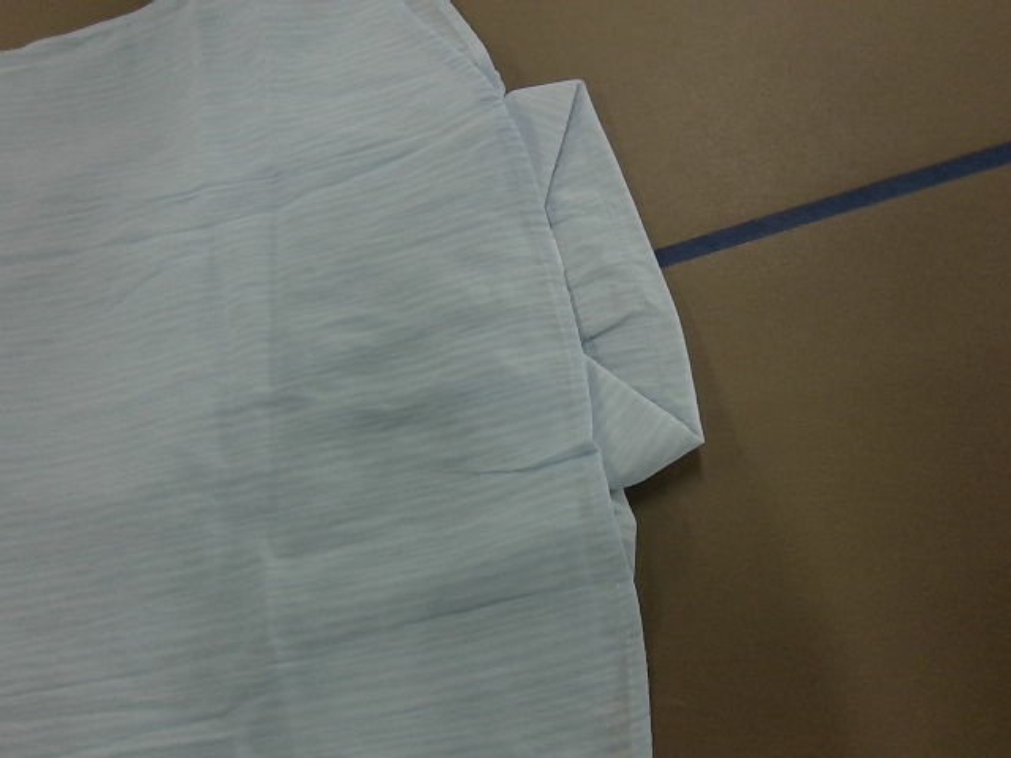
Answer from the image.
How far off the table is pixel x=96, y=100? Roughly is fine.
0.00 m

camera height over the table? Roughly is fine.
0.31 m

